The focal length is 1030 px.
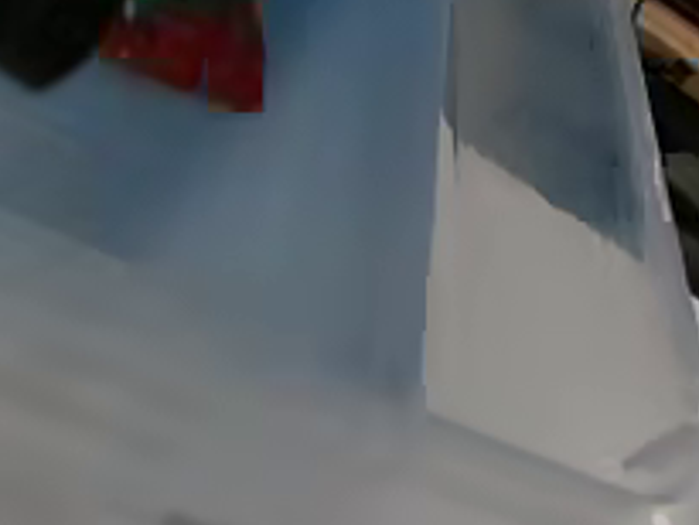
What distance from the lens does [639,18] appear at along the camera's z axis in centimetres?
102.9

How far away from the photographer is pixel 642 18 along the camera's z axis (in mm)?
1034

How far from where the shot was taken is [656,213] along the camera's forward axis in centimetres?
22.9

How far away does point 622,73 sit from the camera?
0.264m

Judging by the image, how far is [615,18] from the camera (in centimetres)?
28.2

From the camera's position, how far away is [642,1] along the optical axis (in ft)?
3.463

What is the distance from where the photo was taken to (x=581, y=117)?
0.267 meters
